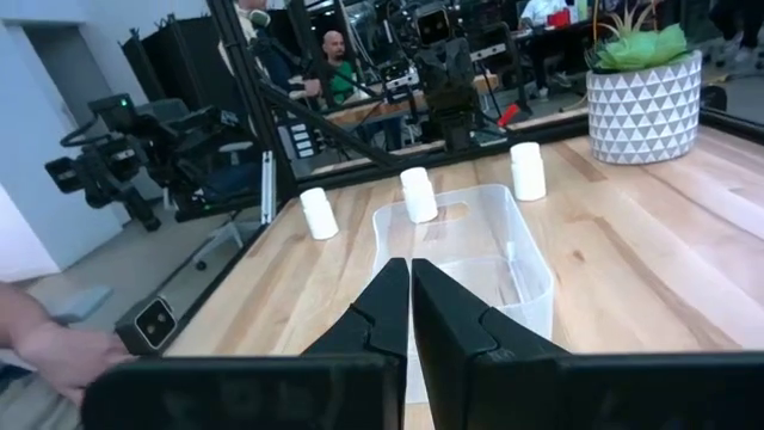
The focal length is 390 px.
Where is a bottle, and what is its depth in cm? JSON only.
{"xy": [529, 179], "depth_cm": 51.1}
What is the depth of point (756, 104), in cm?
236.7
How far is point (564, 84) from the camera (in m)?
3.216
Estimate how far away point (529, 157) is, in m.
0.500
